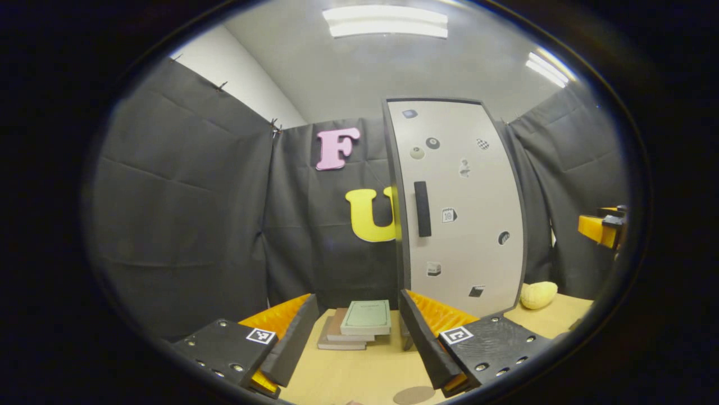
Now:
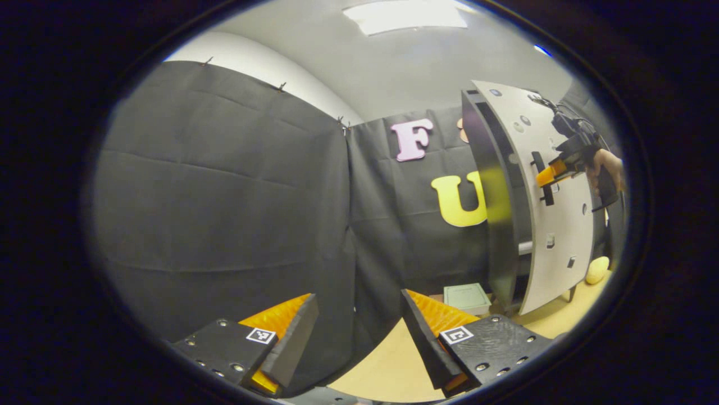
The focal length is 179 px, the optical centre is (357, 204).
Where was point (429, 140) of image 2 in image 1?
[353, 150]
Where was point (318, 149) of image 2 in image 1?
[240, 152]
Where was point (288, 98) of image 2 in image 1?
[224, 97]
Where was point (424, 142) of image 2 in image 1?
[347, 151]
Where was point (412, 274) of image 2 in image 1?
[321, 286]
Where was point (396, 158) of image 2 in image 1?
[315, 166]
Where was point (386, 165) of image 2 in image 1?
[304, 173]
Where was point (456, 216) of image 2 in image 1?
[367, 230]
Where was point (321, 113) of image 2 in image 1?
[254, 115]
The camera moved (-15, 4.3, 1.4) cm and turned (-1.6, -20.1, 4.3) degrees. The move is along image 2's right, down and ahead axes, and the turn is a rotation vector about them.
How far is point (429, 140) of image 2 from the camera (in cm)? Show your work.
In image 1: (353, 150)
Lens distortion: too large to triangulate
Estimated depth ≈ 105.0 cm
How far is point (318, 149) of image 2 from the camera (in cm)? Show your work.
In image 1: (240, 152)
Lens distortion: too large to triangulate
Estimated depth ≈ 104.5 cm
